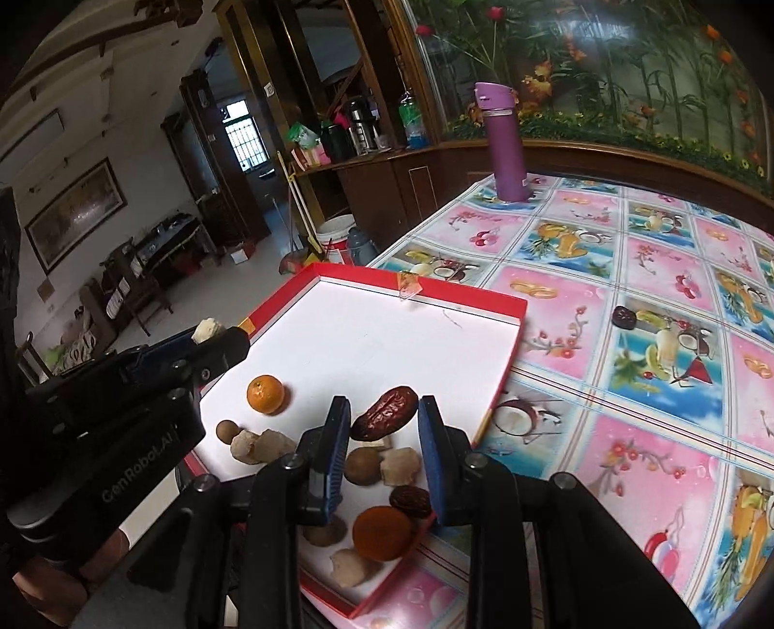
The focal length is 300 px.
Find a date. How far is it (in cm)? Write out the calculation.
Location: (396, 407)
Endpoints: (360, 440), (413, 391)
Span in the image = sqrt((413 - 360)**2 + (440 - 391)**2) = 72 px
Actual span ~ 3.0 cm
Distance = focal length * actual span / span in the image = 300 * 3.0 / 72 = 12.5 cm
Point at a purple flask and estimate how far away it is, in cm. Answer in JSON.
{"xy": [496, 99], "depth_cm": 34.7}
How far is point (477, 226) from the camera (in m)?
0.418
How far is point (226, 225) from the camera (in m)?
3.424
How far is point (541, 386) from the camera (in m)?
0.199
